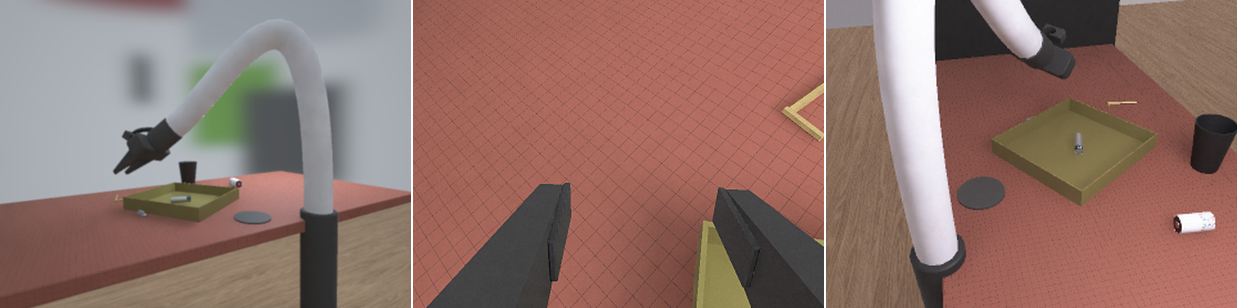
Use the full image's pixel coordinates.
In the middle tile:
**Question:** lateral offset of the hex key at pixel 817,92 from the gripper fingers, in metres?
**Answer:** Right: 0.139 m

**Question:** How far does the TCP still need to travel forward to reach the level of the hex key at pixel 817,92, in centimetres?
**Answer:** Roughly 14.8 cm

